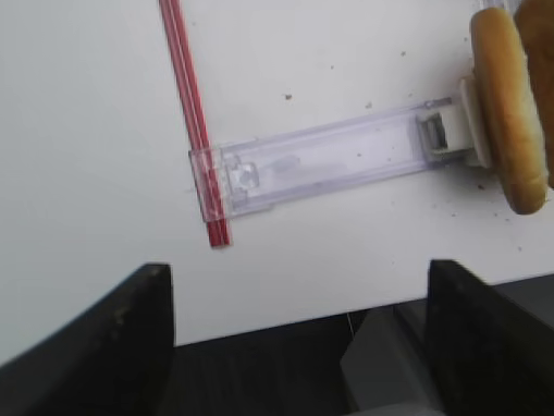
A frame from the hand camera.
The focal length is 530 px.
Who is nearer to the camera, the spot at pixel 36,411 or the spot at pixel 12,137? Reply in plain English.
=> The spot at pixel 36,411, I think.
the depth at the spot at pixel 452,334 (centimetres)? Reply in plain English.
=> 10.3 centimeters, roughly.
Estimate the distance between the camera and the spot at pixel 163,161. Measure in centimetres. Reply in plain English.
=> Around 28.8 centimeters.
